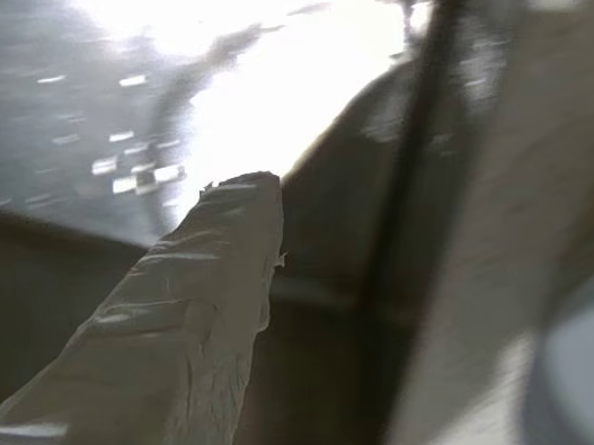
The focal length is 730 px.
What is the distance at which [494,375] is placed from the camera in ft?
0.808

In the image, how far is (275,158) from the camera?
46.5 centimetres

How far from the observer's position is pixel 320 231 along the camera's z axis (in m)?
0.472

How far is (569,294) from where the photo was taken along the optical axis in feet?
0.756

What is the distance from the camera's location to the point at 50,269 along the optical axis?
0.478m

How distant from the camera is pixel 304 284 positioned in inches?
19.04
